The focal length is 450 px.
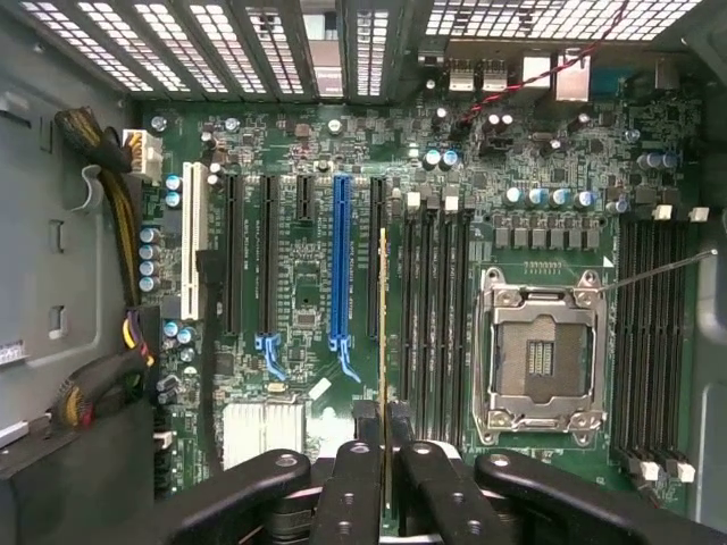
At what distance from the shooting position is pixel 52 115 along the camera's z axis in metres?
0.19

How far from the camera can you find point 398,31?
6.95 inches

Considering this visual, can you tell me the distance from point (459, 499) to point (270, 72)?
0.20 metres

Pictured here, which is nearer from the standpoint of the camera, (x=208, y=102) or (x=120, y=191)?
(x=120, y=191)

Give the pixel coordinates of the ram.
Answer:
(382,317)

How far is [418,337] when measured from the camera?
0.848 feet

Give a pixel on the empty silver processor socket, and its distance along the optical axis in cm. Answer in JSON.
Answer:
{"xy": [540, 353], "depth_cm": 25.8}

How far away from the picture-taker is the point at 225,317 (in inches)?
9.82

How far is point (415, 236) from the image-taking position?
0.842ft

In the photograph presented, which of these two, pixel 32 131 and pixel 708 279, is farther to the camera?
pixel 708 279

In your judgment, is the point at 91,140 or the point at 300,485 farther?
the point at 91,140

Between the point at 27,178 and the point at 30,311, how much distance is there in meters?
0.06

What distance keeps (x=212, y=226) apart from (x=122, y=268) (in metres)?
0.06

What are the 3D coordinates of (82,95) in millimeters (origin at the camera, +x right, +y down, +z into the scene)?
(-134, -87, 212)

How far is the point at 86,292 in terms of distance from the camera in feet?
0.73

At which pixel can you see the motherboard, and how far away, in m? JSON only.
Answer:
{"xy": [297, 295], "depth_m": 0.259}

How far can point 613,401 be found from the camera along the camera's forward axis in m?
0.26

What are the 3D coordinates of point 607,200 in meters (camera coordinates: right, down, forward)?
(0.142, -0.045, 0.258)

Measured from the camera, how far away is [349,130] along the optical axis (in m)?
0.26

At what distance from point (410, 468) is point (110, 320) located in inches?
8.09
